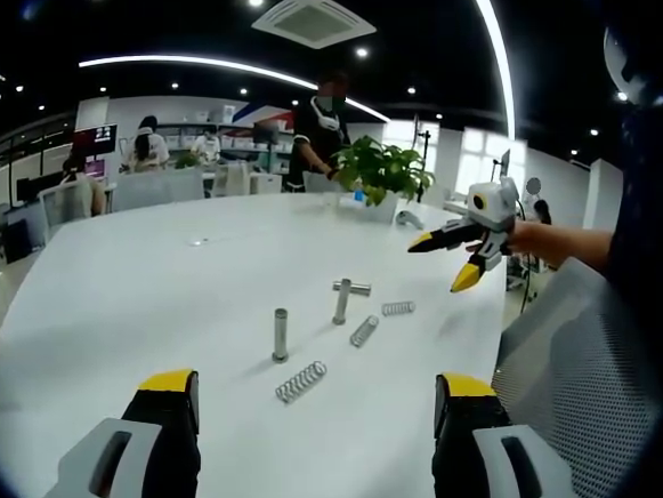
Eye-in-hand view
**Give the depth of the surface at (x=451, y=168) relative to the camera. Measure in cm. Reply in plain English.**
The surface at (x=451, y=168) sits 449.6 centimeters from the camera.

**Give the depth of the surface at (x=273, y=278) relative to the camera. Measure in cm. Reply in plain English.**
The surface at (x=273, y=278) sits 38.0 centimeters from the camera.

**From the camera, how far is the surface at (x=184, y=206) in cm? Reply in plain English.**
From where the picture was taken, the surface at (x=184, y=206) is about 84.9 centimeters away.

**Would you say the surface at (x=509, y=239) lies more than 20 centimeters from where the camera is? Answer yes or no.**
Yes.

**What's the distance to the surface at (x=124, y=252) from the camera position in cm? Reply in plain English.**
The distance between the camera and the surface at (x=124, y=252) comes out to 37.7 centimeters.

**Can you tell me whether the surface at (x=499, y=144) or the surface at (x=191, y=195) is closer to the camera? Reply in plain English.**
The nearer to the camera, of the surface at (x=499, y=144) and the surface at (x=191, y=195), is the surface at (x=191, y=195).

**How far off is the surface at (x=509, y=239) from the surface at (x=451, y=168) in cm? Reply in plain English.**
From the surface at (x=451, y=168) to the surface at (x=509, y=239) it is 506.4 centimeters.

